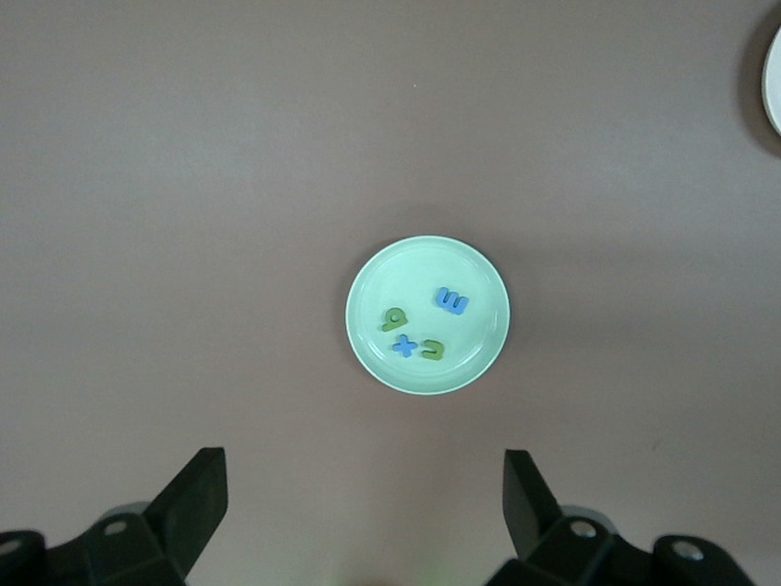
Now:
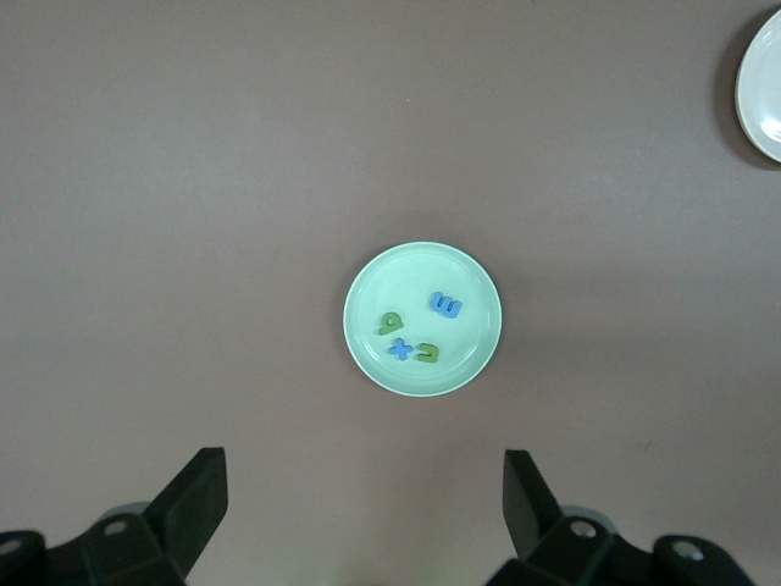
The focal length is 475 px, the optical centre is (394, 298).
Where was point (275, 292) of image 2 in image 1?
[275, 286]
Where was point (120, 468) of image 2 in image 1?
[119, 463]
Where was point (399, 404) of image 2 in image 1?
[403, 401]
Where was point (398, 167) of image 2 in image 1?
[403, 157]
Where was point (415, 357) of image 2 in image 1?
[420, 353]
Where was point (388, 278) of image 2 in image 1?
[392, 273]
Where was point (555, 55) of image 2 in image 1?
[572, 37]
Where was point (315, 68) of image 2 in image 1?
[316, 51]
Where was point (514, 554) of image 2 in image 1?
on the gripper
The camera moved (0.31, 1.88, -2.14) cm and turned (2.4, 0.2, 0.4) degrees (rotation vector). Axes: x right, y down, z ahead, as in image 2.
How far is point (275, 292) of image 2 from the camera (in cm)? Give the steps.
Match in image 1: (275, 286)
Lens distortion: small
Corrected for the turn = (275, 286) rotated by (-2.4, -0.2, -0.4) degrees = (273, 307)
Disparity in y = 307 − 292 = 15 px
Pixels from centre = 307 − 298 = 9 px
Depth = (focal length × move down − pixels from centre × move ahead) ÷ disparity = (475 × 1.88 − 9 × (-2.14)) ÷ 15 = (893 − (-19.26)) ÷ 15 = 912.26 ÷ 15 = 60.8 cm
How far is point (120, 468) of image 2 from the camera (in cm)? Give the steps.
Match in image 1: (119, 463)
Lens distortion: small
Corrected for the turn = (119, 463) rotated by (-2.4, -0.2, -0.4) degrees = (114, 488)
Disparity in y = 488 − 468 = 20 px
Pixels from centre = 488 − 298 = 190 px
Depth = (focal length × move down − pixels from centre × move ahead) ÷ disparity = (475 × 1.88 − 190 × (-2.14)) ÷ 20 = (893 − (-406.6)) ÷ 20 = 1299.6 ÷ 20 = 65.0 cm
